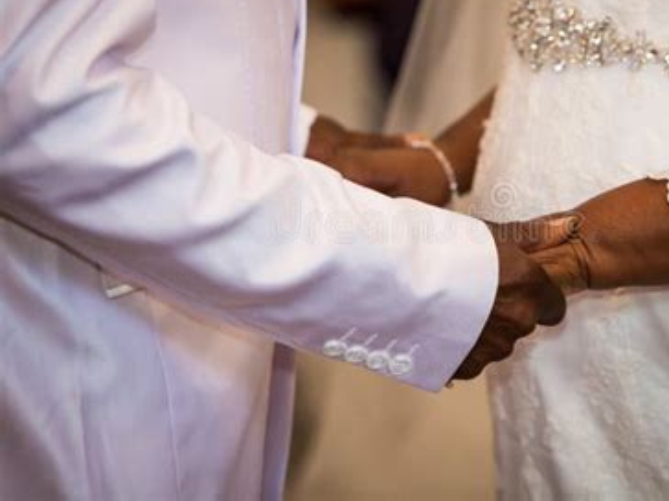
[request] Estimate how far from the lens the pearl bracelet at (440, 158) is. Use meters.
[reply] 1.2 meters
